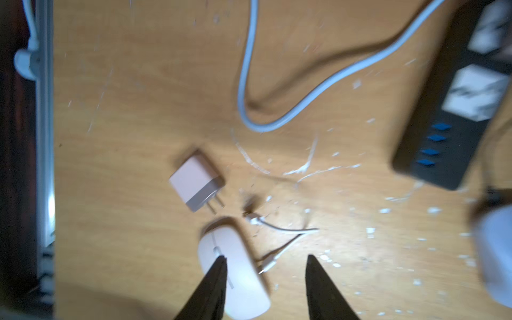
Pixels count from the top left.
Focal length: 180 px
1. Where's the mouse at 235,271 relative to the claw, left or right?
Should be left.
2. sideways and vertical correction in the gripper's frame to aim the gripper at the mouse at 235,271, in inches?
You'd move 1.2 inches to the left and 4.1 inches down.
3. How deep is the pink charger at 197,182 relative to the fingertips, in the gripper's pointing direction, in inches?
About 3.8 inches along the axis.
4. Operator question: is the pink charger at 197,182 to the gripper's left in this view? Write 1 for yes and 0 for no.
1
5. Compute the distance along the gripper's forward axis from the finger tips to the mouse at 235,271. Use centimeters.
6.4 centimeters from the fingertips.
